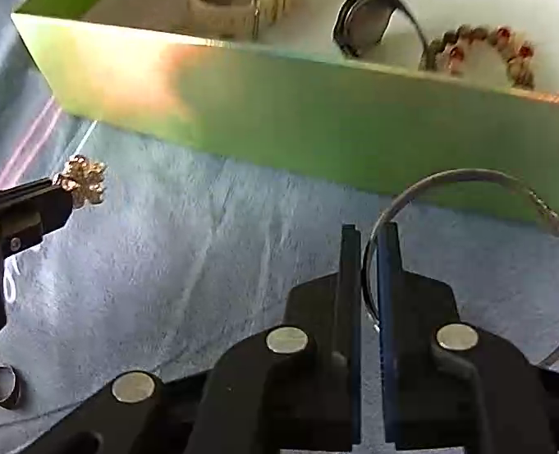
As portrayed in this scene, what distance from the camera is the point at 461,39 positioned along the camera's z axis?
0.242 m

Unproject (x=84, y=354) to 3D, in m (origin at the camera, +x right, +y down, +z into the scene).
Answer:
(-0.084, 0.057, 0.202)

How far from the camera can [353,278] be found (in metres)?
0.101

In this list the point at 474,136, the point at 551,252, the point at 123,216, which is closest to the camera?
the point at 474,136

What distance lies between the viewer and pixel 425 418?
0.070 metres

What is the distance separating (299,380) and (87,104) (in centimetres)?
22.3

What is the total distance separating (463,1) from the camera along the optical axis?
26.8 cm

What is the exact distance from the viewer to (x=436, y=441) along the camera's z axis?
7.1 cm

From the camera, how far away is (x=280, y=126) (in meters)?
0.199

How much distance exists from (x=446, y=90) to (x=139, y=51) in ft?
0.402

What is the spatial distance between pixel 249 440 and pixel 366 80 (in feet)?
0.405

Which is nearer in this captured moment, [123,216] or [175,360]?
[175,360]

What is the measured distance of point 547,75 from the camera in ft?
0.742

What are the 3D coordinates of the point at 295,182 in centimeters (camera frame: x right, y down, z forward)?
(0.7, -2.0, 22.7)

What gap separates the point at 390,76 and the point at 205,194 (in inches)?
4.42

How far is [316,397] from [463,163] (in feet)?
0.411

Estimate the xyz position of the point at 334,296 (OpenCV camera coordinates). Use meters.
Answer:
(0.010, 0.014, 0.097)

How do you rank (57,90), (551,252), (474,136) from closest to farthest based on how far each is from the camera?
(474,136) < (551,252) < (57,90)

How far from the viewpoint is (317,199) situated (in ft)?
0.724

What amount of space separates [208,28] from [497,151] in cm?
18.5

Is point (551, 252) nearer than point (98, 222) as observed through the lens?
Yes

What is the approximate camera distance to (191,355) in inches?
7.66

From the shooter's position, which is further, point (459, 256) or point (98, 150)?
point (98, 150)
